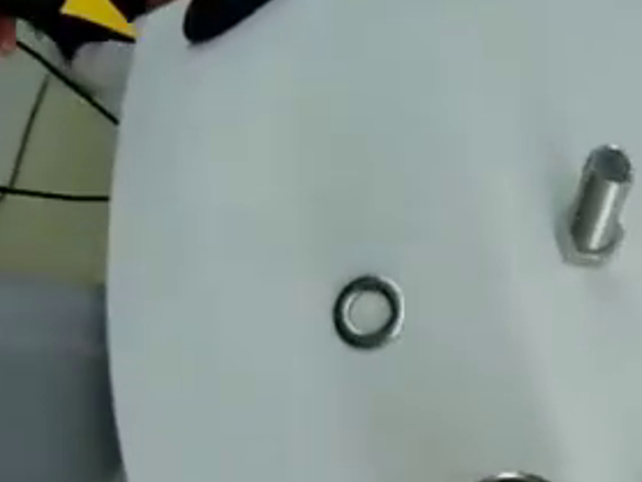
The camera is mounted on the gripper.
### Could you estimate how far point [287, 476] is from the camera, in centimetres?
21.6

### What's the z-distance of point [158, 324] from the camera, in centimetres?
28.0

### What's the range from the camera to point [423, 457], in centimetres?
19.6

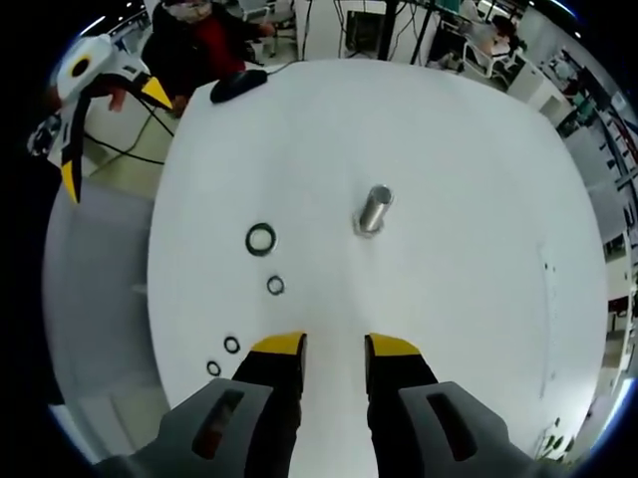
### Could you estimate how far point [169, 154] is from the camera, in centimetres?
24.9

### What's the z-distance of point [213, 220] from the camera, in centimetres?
21.8

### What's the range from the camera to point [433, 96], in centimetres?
28.9

